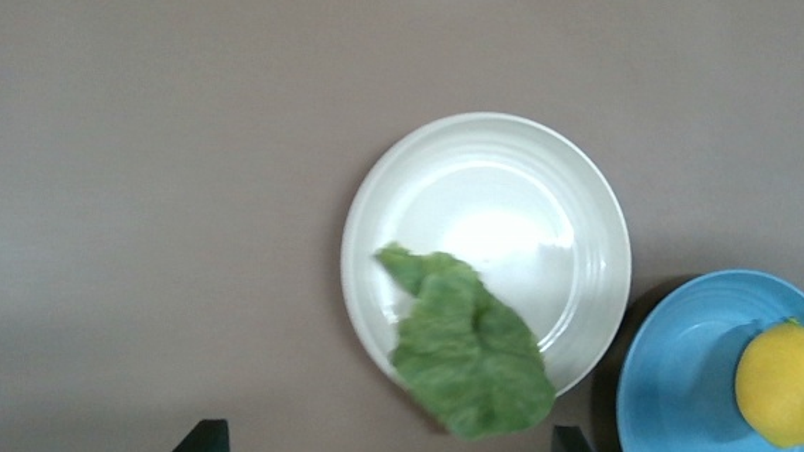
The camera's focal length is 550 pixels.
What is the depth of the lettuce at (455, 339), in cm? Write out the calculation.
Real size: about 8.3 cm
Edge pixels: (406, 388), (497, 299)
Apparent size = sqrt((497 - 406)^2 + (388 - 299)^2) = 127 px
Distance from the camera = focal length * real size / apparent size = 550 * 8.3 / 127 = 35.9 cm
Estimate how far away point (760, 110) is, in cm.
43.2
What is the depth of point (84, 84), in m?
0.33
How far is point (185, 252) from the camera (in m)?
0.34
